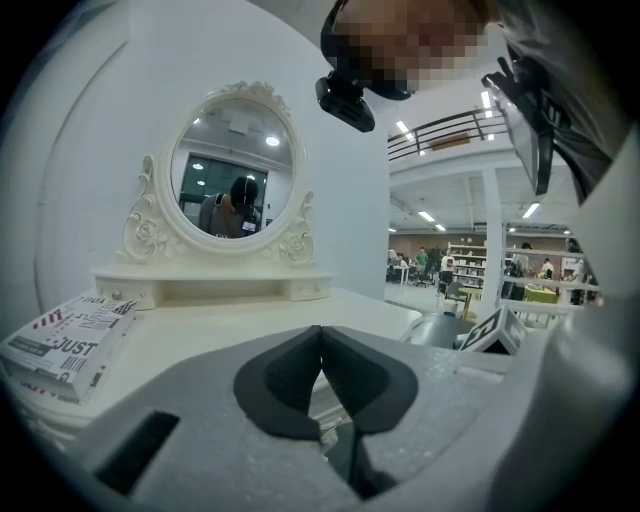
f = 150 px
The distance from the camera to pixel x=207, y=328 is 252 mm.
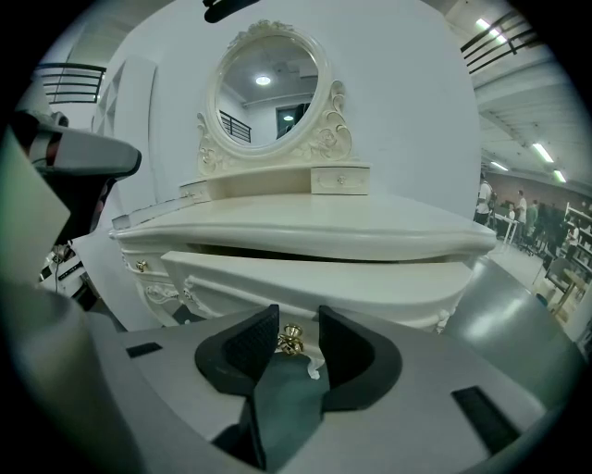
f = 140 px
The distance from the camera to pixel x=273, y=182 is 486 mm.
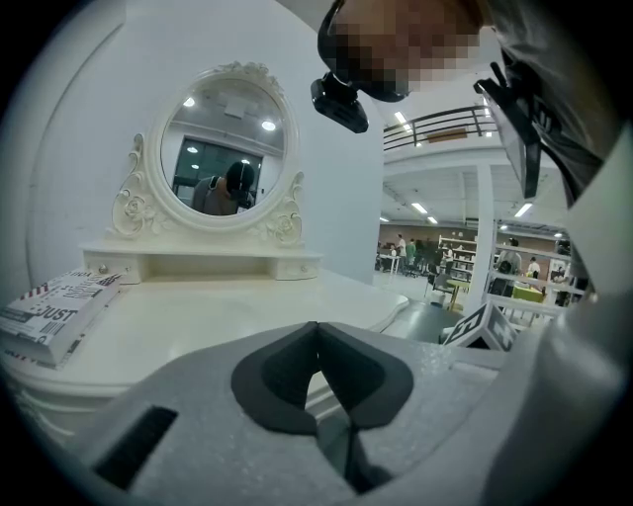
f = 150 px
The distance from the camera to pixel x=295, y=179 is 566 mm.
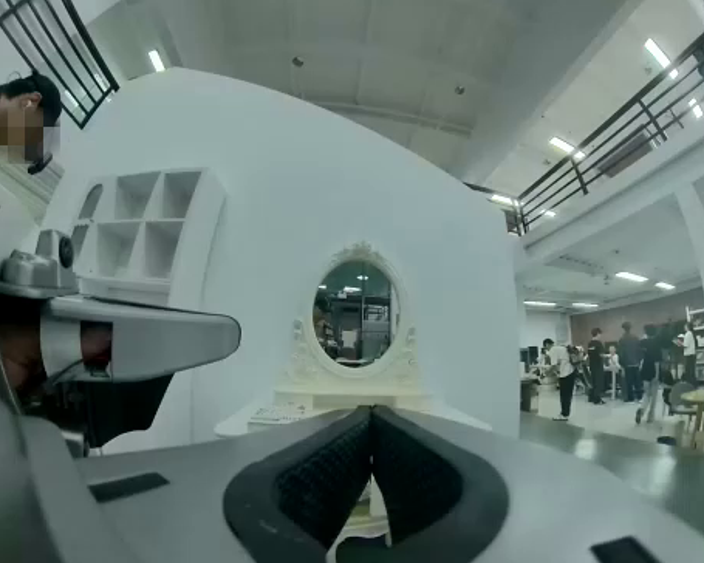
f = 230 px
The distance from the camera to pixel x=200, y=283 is 1162 mm.
